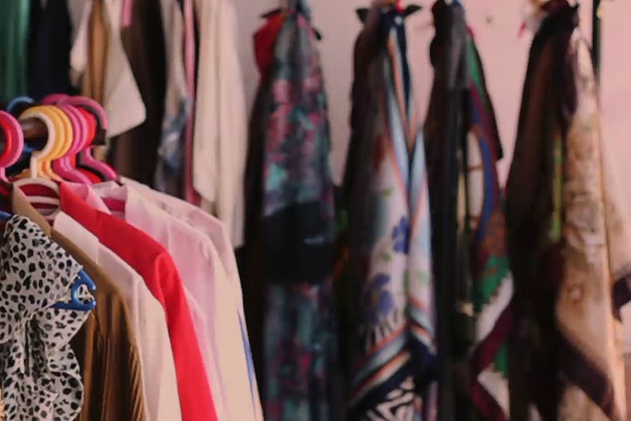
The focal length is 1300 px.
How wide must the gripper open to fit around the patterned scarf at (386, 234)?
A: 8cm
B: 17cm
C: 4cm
B
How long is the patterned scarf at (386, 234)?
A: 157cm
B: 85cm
B
